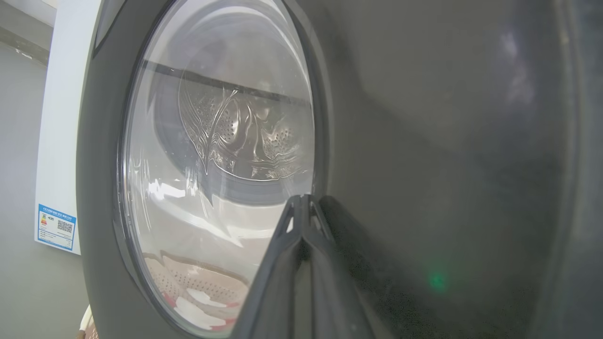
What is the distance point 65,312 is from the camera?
42.2cm

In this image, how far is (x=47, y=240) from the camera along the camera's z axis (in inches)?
15.94

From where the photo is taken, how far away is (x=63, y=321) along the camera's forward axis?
0.408m

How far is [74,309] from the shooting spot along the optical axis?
43.4 cm
